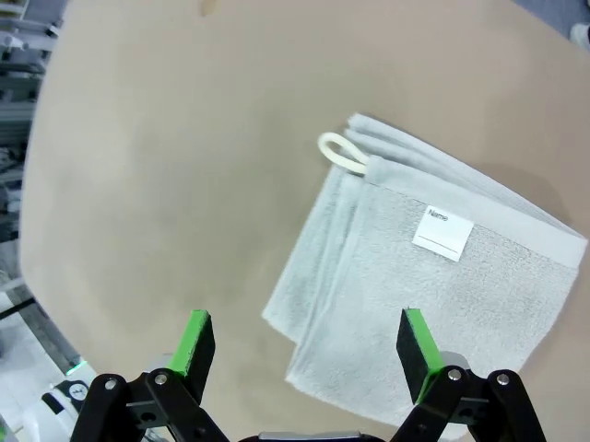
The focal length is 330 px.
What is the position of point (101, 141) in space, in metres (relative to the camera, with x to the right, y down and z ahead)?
(-0.203, -0.088, 0.302)

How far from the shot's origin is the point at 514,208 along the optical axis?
0.604 ft

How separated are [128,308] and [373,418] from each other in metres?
0.28

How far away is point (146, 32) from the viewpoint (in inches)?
10.15

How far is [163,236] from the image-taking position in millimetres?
292

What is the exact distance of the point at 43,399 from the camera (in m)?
0.42

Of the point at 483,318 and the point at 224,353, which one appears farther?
the point at 224,353

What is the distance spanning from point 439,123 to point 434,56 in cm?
4.5

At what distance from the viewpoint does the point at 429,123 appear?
19.5 centimetres

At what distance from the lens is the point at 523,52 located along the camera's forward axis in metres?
0.16

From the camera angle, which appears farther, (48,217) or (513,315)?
(48,217)

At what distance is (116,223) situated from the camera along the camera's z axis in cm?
31.4

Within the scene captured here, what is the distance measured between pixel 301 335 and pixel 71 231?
0.31m

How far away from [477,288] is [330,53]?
7.43 inches

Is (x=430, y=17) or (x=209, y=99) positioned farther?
(x=209, y=99)

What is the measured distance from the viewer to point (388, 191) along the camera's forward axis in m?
0.21

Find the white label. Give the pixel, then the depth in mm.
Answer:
(444, 233), 204 mm

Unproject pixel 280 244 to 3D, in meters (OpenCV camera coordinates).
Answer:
(-0.012, 0.015, 0.250)
